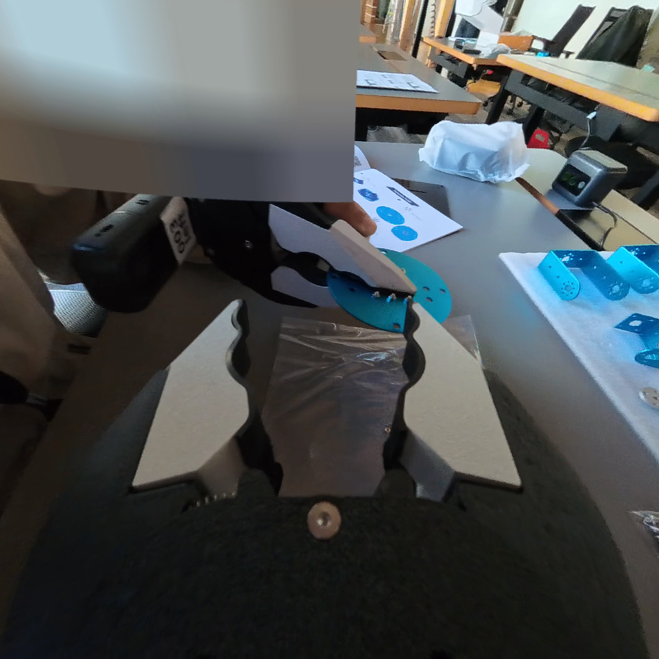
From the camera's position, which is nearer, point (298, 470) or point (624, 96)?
point (298, 470)

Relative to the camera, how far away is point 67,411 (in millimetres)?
202

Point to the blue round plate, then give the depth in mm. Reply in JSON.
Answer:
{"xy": [371, 310], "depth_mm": 159}

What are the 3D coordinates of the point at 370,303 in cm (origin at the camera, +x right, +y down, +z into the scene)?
(2.4, -1.5, 16.2)

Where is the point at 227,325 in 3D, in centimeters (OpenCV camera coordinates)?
(-4.1, -0.1, 11.1)

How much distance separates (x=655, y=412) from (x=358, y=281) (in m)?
0.27

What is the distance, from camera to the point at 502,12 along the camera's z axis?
3.75m

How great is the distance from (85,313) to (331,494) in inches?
14.88

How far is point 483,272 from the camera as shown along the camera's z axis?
0.33 meters

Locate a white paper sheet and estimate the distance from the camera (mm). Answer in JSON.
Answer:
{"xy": [403, 217], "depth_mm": 398}

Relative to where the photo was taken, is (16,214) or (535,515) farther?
(16,214)

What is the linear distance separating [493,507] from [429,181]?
54.2 cm

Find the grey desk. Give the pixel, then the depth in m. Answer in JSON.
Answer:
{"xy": [499, 228], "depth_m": 0.399}

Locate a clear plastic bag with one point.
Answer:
(338, 385)

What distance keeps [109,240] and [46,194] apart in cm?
20.8

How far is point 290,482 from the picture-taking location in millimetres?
182

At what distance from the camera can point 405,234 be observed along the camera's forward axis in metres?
0.37

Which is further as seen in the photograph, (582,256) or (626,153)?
(626,153)

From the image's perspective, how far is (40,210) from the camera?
0.847 ft

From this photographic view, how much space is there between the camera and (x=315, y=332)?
261mm

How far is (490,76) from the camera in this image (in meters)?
3.47
